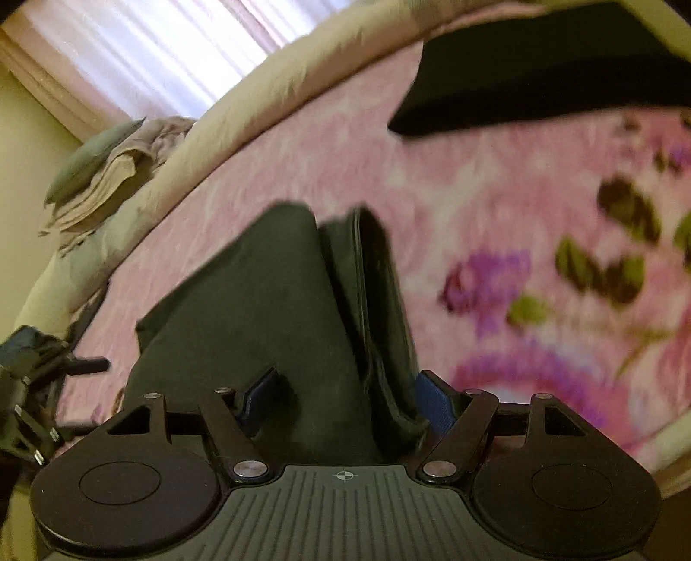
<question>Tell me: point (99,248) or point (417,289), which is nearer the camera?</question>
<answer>point (417,289)</answer>
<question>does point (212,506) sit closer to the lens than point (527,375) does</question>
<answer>yes</answer>
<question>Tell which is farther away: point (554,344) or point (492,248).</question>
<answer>point (492,248)</answer>
